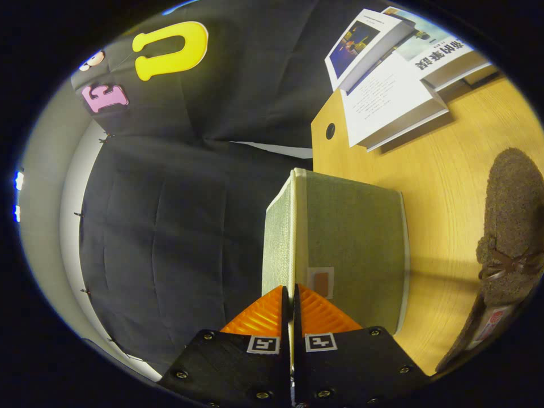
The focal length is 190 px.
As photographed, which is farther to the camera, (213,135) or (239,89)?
(213,135)

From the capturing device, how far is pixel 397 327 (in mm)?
160

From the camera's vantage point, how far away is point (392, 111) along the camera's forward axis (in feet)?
0.543

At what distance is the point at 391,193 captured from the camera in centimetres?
21.7

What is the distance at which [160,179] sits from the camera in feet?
2.814

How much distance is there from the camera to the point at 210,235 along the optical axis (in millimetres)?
851

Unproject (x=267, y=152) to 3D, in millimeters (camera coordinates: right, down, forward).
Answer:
(-30, -320, 977)

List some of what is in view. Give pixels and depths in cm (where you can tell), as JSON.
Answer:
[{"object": "wooden table", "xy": [448, 170]}, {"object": "grey-green fabric storage box", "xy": [354, 244], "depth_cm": 17.4}, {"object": "small tag", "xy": [321, 281], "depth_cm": 15.3}]

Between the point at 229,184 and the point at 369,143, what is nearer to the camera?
the point at 369,143

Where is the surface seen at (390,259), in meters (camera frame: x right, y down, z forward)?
(0.145, 0.078, 0.185)

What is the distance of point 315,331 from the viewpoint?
0.073 meters

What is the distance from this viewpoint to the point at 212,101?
622 mm

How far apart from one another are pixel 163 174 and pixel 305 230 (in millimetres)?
955

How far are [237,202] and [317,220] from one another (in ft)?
2.517

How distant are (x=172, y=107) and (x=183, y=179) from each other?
16.72 inches

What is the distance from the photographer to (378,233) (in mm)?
189

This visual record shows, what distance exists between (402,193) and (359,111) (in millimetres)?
164

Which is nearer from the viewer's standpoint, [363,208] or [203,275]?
[363,208]
